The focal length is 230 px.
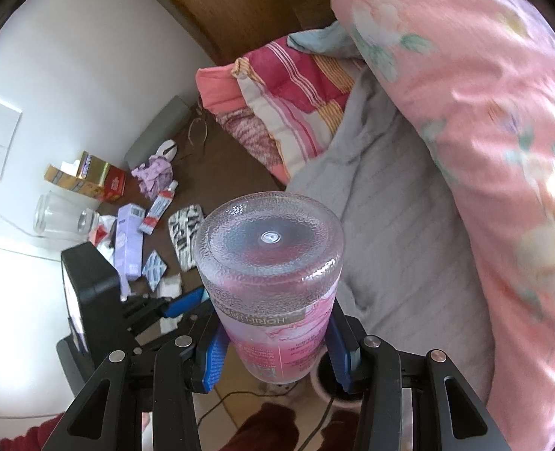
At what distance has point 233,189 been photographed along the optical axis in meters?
0.29

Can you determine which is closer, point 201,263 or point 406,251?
point 201,263

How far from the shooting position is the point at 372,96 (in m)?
0.22

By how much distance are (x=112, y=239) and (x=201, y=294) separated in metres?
0.30

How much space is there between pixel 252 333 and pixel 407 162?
22.3 cm

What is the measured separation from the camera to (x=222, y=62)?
0.25 m

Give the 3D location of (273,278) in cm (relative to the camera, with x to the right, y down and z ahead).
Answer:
(-0.1, 1.4, 6.2)

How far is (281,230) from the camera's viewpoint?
0.08 meters

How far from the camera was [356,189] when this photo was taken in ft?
0.73

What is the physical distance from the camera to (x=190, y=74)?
1.130 feet

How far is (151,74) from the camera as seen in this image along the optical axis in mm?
305

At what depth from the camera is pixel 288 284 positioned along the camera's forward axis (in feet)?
0.20

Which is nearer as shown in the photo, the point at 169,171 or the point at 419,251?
the point at 419,251

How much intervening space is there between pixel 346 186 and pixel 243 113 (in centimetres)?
15.6

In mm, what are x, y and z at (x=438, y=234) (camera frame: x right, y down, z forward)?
(155, 7, 186)

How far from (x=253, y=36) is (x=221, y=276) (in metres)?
0.31

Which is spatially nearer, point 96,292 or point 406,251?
point 96,292
